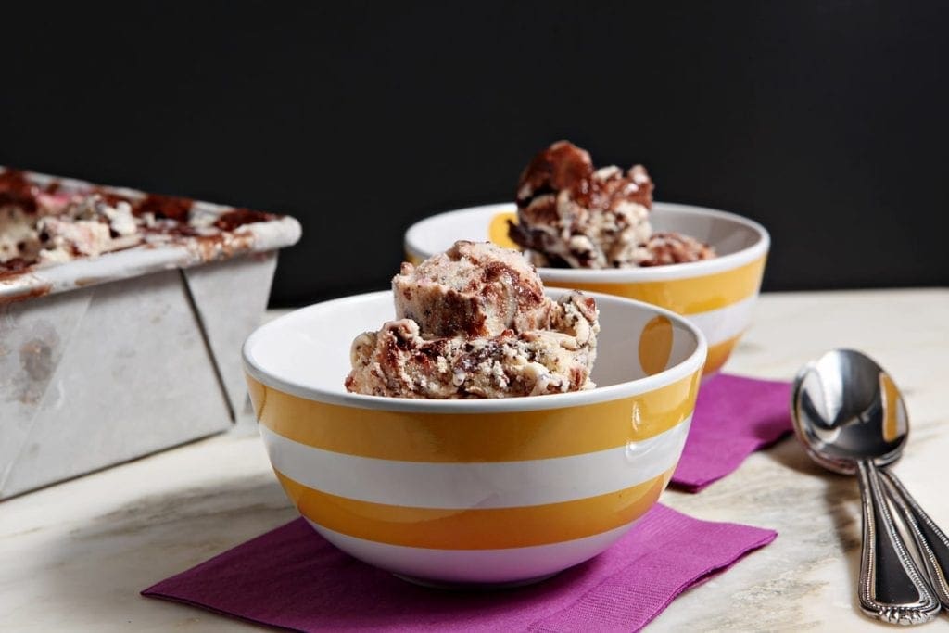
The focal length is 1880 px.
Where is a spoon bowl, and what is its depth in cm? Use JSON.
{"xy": [848, 411], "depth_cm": 60.2}
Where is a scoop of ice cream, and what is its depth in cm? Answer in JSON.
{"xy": [480, 359], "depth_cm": 47.6}
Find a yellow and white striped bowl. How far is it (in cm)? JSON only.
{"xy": [472, 446], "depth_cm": 45.1}
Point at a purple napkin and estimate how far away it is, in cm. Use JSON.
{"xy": [730, 427], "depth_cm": 61.5}
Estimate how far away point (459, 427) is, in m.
0.449
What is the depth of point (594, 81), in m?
0.829
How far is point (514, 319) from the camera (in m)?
0.501
